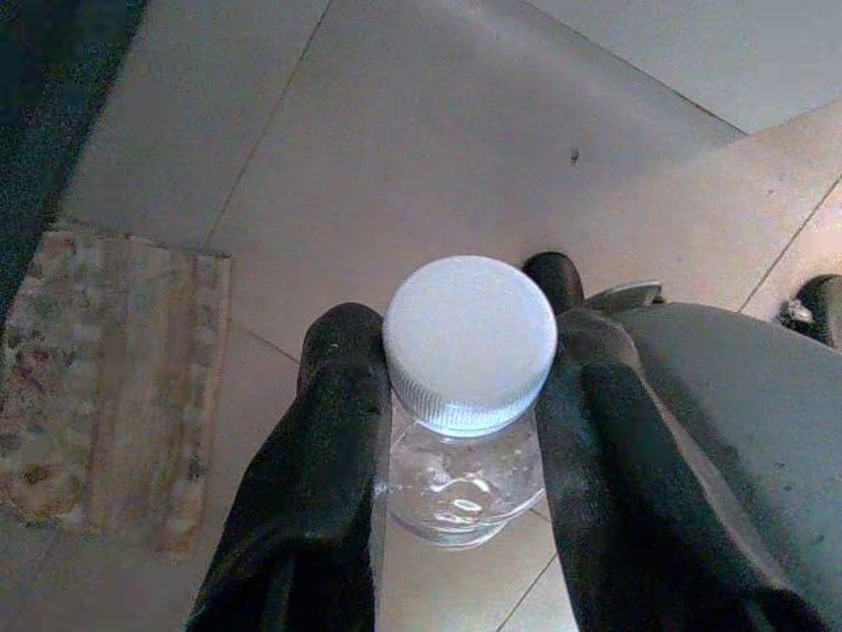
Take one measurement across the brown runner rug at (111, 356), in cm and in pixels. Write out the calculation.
True size ~ 42.7 cm
Edge pixels: (88, 531), (128, 237)
Size in the image = sqrt((128 - 88)**2 + (531 - 237)**2) = 297 px
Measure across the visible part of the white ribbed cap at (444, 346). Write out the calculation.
True size ~ 2.7 cm
Edge pixels: (384, 346), (555, 346)
Size in the image = 555 - 384 = 171 px
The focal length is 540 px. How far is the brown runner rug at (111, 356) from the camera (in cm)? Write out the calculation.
Distance = focal length * true size / size in the image = 540 * 42.7 / 297 = 77.6 cm
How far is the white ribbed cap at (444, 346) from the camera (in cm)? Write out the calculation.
Distance = focal length * true size / size in the image = 540 * 2.7 / 171 = 8.5 cm
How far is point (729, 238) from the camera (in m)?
0.61
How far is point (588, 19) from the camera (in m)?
0.56
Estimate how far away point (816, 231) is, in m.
0.61
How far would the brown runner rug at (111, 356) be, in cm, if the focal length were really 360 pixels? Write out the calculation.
Distance = focal length * true size / size in the image = 360 * 42.7 / 297 = 51.8 cm
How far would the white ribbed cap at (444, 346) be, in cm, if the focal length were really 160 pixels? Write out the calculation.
Distance = focal length * true size / size in the image = 160 * 2.7 / 171 = 2.5 cm
